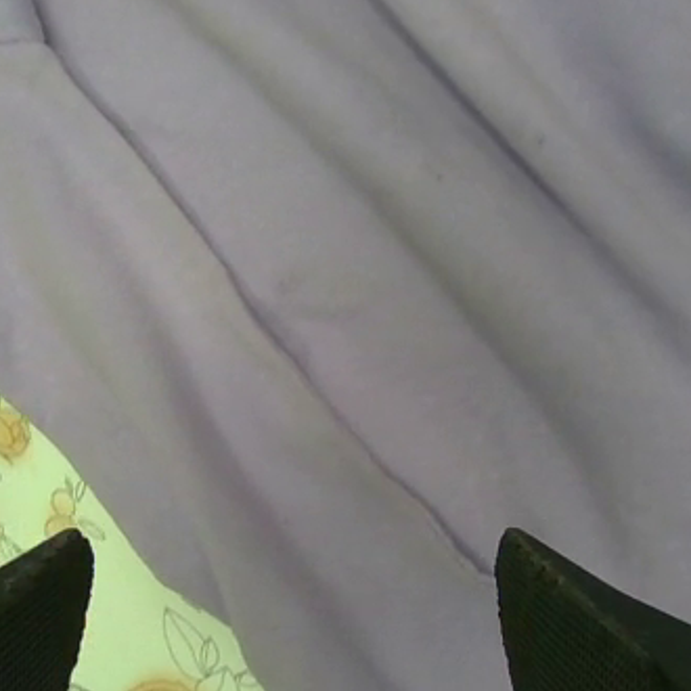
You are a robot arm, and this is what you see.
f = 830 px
**OK, so which way does the cloth at x=377, y=248 need to be slid to line up with the gripper, left or right in this view?**
left

**Would a 9.4 in advance of the gripper leave its fingertips short of the spot where they're even with the cloth at x=377, y=248? Reply YES or NO.**
NO

